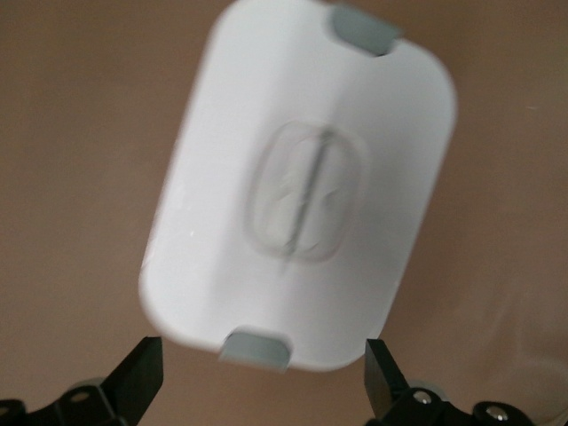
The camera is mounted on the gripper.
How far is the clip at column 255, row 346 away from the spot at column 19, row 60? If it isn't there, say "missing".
40.6 cm
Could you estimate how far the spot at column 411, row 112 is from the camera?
32.7 cm
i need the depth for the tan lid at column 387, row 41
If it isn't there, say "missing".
missing
